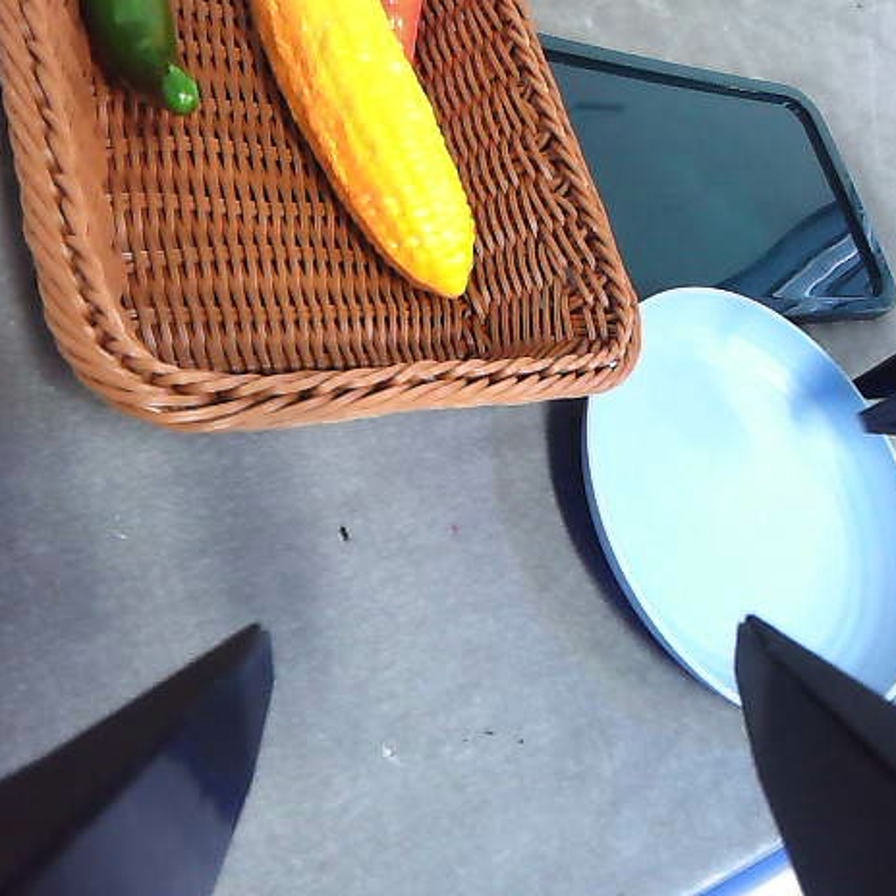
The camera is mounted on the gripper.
- I need to point straight at the green vegetable. How much left/right, how much up/down?
Options: left: 123 mm, down: 95 mm | left: 123 mm, up: 95 mm | right: 123 mm, down: 95 mm | right: 123 mm, up: 95 mm
- left: 123 mm, up: 95 mm
- Determine the displacement, expressed in the gripper frame, that brings the fingertips to the brown wicker basket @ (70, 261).
Options: left: 110 mm, up: 34 mm, forward: 115 mm | left: 110 mm, down: 34 mm, forward: 115 mm | right: 110 mm, up: 34 mm, forward: 115 mm | right: 110 mm, down: 34 mm, forward: 115 mm
- left: 110 mm, up: 34 mm, forward: 115 mm
- how much do we shift the wrist sideways to center the fingers on the yellow corn
Options: left: 50 mm | right: 50 mm
- left: 50 mm
